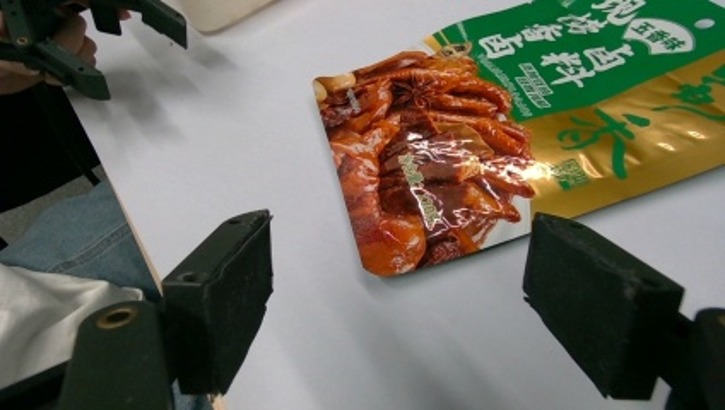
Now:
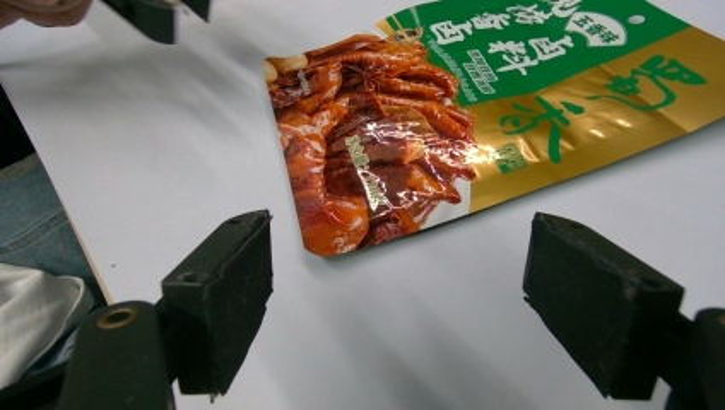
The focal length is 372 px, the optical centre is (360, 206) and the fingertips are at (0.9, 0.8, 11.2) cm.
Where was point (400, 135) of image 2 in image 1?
[454, 153]
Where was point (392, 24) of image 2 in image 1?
[439, 40]
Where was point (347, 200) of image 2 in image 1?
[403, 219]
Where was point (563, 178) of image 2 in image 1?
[631, 195]
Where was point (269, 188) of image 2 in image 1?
[324, 207]
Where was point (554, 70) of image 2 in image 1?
[613, 81]
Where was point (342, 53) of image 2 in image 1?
[391, 71]
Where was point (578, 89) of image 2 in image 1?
[642, 100]
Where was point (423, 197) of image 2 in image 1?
[480, 215]
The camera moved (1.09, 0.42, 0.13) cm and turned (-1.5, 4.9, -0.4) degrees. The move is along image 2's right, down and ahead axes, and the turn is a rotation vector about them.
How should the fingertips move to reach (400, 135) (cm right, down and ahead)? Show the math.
Match in image 1: (454, 153)
Lens distortion: small
Without the rotation = (454, 153) rotated by (1.5, -4.9, 0.4) degrees = (421, 145)
Disparity in x = 421 - 400 = 21 px
Pixels from centre = 421 - 360 = 61 px
Depth = (focal length × move right - pixels from centre × move ahead) / disparity = (372 × 1.09 - 61 × 0.13) / 21 = (405.48 - 7.93) / 21 = 397.55 / 21 = 18.9 cm
Right of the camera = (x - centre x) × depth / focal length = (400 - 360) × 18.9 / 372 = 2.0 cm
Down from the camera = (y - centre y) × depth / focal length = (135 - 206) × 18.9 / 372 = -3.6 cm
Offset = (right, down, depth) - fingertips = (2.0, -3.6, 18.9) - (0.9, 0.8, 11.2) = (1.1, -4.4, 7.7) cm
Between the fingers? no
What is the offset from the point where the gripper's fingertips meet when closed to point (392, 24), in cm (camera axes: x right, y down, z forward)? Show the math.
Match in image 1: (439, 40)
Lens distortion: small
Without the rotation = (439, 40) rotated by (1.5, -4.9, 0.4) degrees = (408, 31)
Disparity in x = 408 - 392 = 16 px
Pixels from centre = 408 - 360 = 48 px
Depth = (focal length × move right - pixels from centre × move ahead) / disparity = (372 × 1.09 - 48 × 0.13) / 16 = (405.48 - 6.24) / 16 = 399.24 / 16 = 25.0 cm
Right of the camera = (x - centre x) × depth / focal length = (392 - 360) × 25.0 / 372 = 2.2 cm
Down from the camera = (y - centre y) × depth / focal length = (24 - 206) × 25.0 / 372 = -12.2 cm
Offset = (right, down, depth) - fingertips = (2.2, -12.2, 25.0) - (0.9, 0.8, 11.2) = (1.3, -13.0, 13.8) cm
Between the fingers? no
